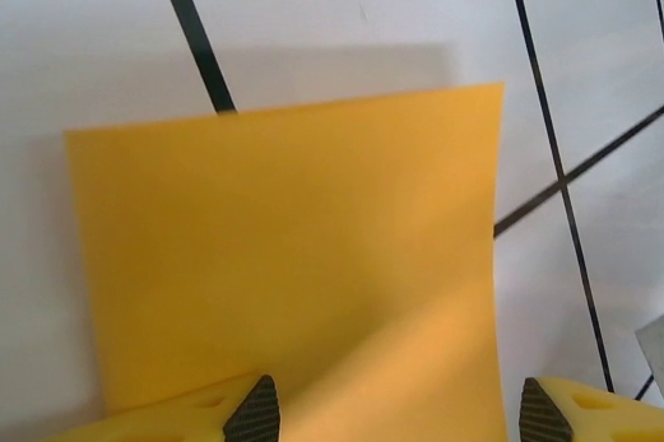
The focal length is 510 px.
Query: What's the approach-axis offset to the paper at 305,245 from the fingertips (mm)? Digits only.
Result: 22
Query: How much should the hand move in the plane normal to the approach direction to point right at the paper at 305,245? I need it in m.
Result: left by 0.019, up by 0.021
